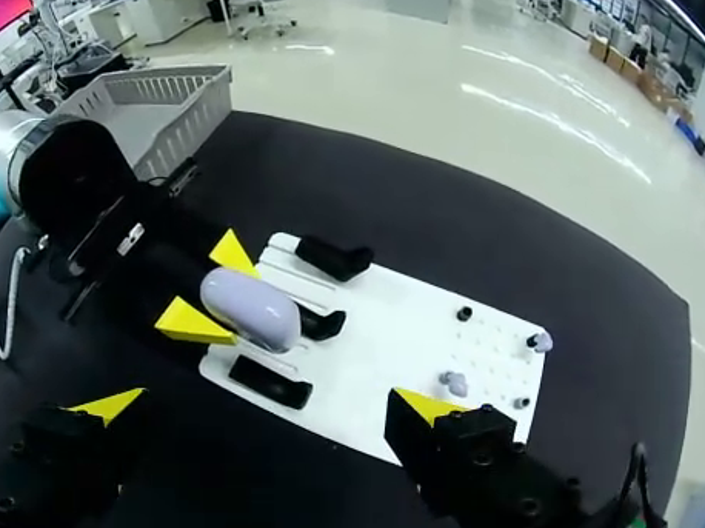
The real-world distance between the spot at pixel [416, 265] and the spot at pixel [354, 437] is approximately 16.8cm.
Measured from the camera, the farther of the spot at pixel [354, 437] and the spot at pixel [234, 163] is the spot at pixel [234, 163].
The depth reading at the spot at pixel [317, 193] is 35.6cm.
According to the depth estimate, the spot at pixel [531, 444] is 23.4cm from the camera.
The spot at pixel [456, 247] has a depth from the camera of 33.1cm.
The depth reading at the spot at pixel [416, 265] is 31.6cm.
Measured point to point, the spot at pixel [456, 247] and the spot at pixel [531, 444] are 21.1cm apart.
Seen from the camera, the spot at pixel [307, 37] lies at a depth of 231.6cm.
